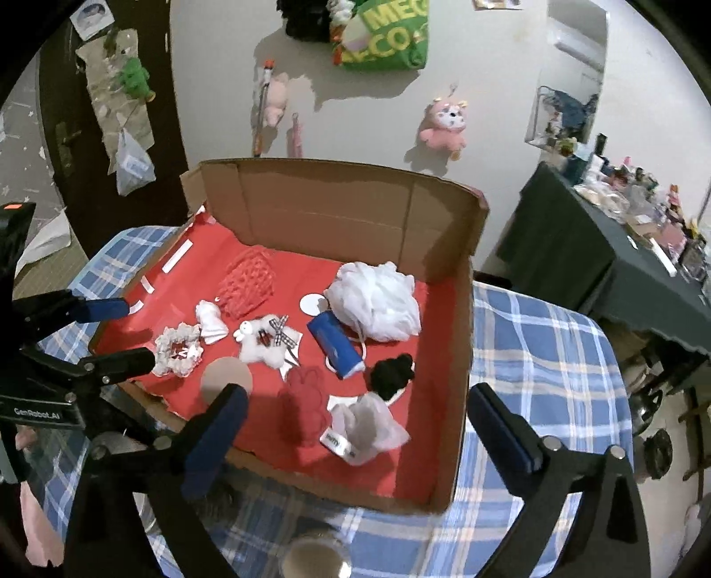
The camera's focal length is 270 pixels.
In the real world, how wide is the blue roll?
1.1 inches.
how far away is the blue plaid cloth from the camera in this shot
10.2 inches.
